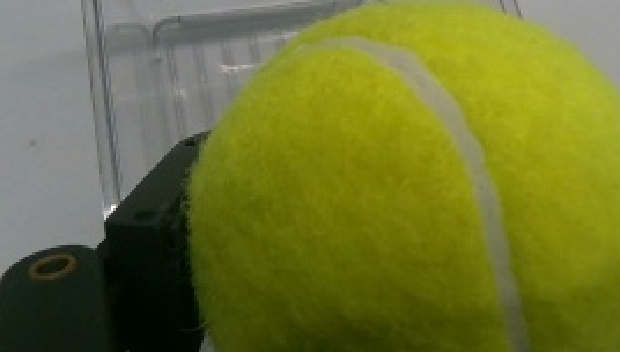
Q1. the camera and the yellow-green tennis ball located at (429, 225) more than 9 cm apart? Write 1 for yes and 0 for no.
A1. 0

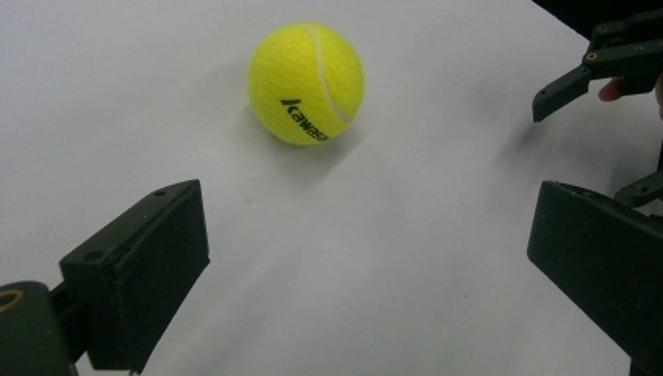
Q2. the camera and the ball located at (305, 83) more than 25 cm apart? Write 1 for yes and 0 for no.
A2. 0

